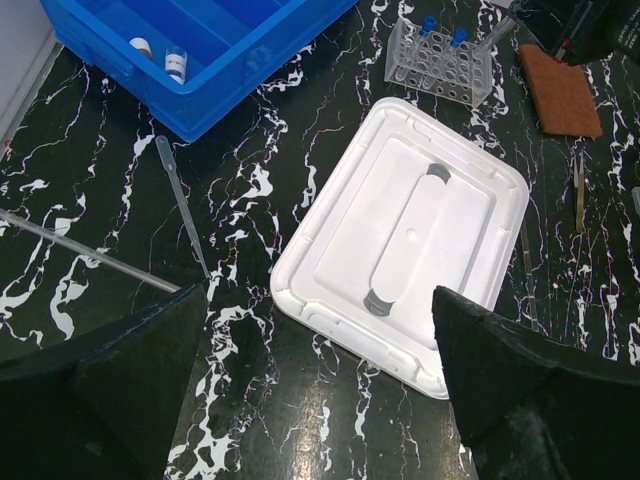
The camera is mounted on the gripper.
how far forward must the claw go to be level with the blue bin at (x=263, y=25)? 31.8 centimetres
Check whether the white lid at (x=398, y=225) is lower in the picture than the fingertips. no
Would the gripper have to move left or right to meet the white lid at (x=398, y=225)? right
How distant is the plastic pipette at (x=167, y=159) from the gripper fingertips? 30.3 centimetres
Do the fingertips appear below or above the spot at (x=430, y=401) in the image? above
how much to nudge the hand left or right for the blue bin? left by 5.6 centimetres
